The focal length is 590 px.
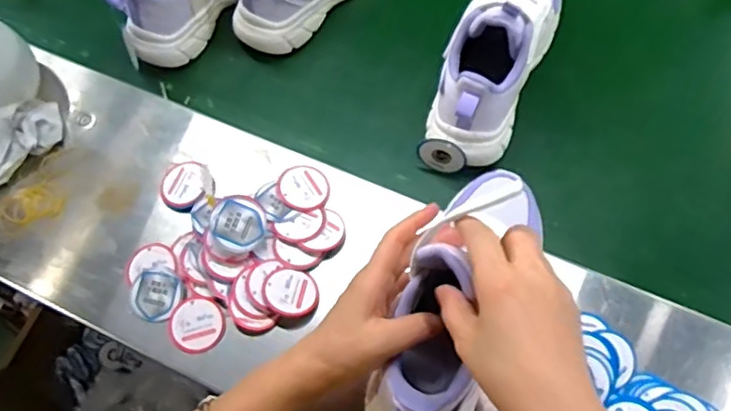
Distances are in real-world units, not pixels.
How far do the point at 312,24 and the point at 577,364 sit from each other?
0.476 m

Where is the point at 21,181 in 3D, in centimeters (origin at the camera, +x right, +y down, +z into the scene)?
(-34.3, -2.4, 58.7)

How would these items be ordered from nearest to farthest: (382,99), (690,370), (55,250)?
(690,370)
(55,250)
(382,99)

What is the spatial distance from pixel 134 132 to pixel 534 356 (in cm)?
45.2

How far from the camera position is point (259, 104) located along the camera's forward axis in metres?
0.647

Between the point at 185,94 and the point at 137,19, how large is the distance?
8.6 centimetres

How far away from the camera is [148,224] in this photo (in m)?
0.581

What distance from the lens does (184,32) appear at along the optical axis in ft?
2.106

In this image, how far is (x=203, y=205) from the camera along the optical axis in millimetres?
549

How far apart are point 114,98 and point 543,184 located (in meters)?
0.444

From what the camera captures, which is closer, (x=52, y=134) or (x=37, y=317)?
(x=52, y=134)

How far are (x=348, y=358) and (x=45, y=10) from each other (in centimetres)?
66.8

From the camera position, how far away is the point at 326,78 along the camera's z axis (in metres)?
0.654

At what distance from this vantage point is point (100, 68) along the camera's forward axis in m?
0.681

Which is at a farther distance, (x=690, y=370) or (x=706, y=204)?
(x=706, y=204)

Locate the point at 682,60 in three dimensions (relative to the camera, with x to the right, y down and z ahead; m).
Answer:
(0.325, -0.148, 0.628)

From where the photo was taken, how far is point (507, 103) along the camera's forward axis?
563mm

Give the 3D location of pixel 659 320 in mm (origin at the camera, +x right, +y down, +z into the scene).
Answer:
(248, 98, 500)

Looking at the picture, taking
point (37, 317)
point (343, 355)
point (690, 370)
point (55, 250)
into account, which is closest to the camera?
point (343, 355)

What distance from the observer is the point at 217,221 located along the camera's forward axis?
0.514 metres

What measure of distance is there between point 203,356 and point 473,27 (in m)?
0.376

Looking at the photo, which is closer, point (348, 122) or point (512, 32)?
point (512, 32)

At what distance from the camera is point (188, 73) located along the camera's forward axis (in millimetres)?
670
